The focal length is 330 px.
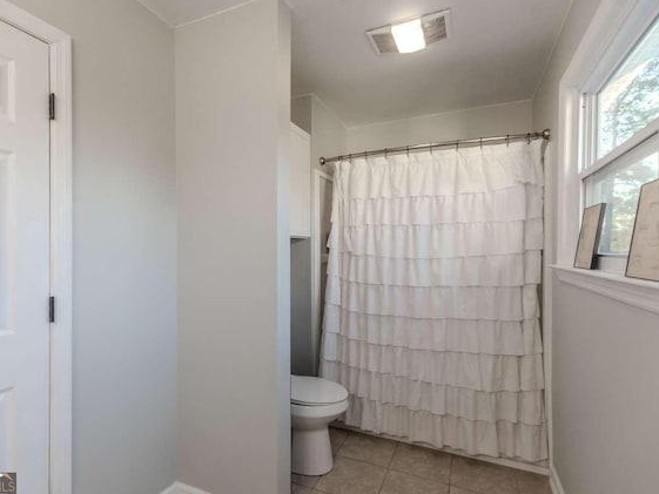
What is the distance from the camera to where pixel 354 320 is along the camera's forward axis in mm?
2380

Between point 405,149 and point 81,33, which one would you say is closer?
point 81,33

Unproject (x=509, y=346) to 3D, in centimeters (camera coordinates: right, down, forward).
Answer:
(106, 59, 202)

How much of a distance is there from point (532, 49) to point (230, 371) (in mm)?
2411

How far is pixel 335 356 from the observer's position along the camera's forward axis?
2445 mm

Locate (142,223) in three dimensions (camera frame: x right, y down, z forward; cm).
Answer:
(-88, -11, 154)

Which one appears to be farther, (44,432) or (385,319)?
(385,319)

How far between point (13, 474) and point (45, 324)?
0.51 meters

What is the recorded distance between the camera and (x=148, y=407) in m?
1.56

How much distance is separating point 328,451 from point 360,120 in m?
2.54

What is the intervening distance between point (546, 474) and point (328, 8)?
2815mm

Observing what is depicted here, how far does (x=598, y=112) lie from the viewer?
152cm

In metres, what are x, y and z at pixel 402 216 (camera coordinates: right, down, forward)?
(0.48, -0.20, 2.25)

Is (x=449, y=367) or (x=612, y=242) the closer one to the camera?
(x=612, y=242)

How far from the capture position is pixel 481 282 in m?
2.07

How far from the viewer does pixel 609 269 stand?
1254 mm

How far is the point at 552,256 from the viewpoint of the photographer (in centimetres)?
185

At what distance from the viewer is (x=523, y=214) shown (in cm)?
199

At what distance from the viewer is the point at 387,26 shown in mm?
1726

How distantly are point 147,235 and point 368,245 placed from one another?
138 cm

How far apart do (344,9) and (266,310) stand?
1496 millimetres

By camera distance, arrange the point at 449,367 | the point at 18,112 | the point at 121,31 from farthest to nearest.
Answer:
the point at 449,367 → the point at 121,31 → the point at 18,112

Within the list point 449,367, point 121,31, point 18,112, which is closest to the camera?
point 18,112
